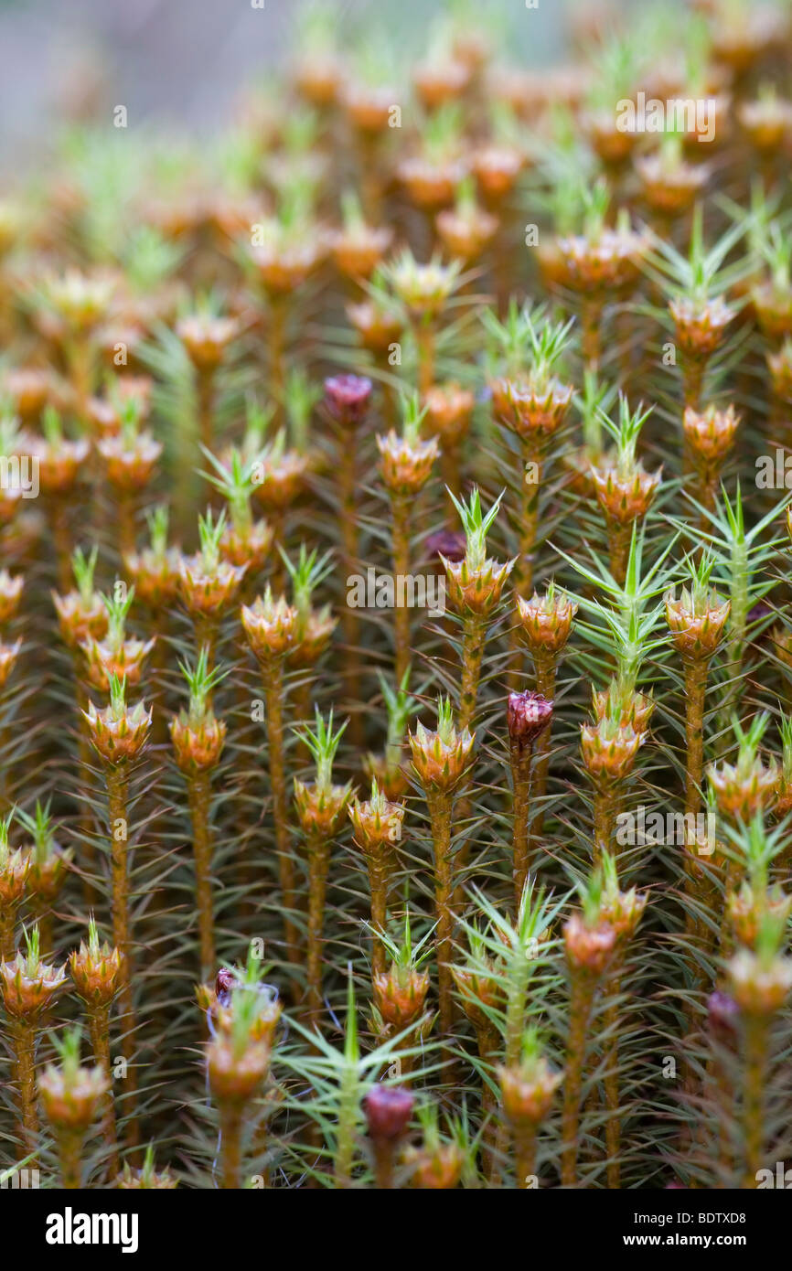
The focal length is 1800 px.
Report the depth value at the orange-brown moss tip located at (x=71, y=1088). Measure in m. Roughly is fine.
0.13 m.
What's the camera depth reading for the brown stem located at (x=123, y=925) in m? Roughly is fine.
0.15 m.
